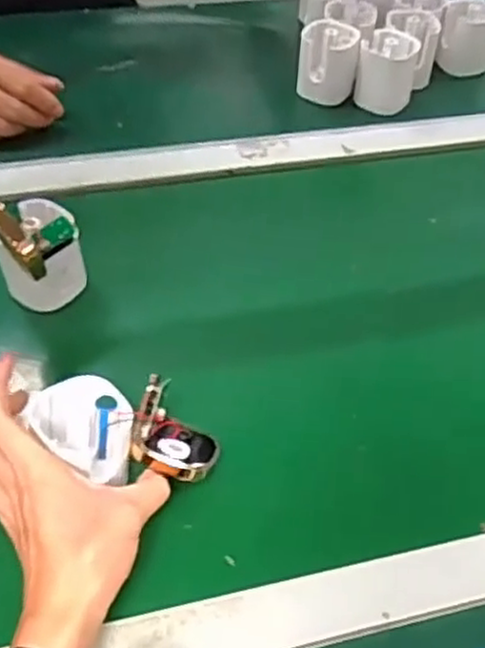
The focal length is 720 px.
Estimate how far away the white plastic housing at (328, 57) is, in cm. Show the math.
Opposite edges: (328, 18), (328, 106)
Real span ~ 9.4 cm
Span in pixels = 106 - 18 = 88 px
Depth = focal length * real span / span in pixels = 720 * 9.4 / 88 = 76.9 cm
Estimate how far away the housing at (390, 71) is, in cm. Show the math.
Opposite edges: (393, 28), (379, 116)
Real span ~ 9.4 cm
Span in pixels = sqrt((393 - 379)**2 + (116 - 28)**2) = 89 px
Depth = focal length * real span / span in pixels = 720 * 9.4 / 89 = 76.0 cm
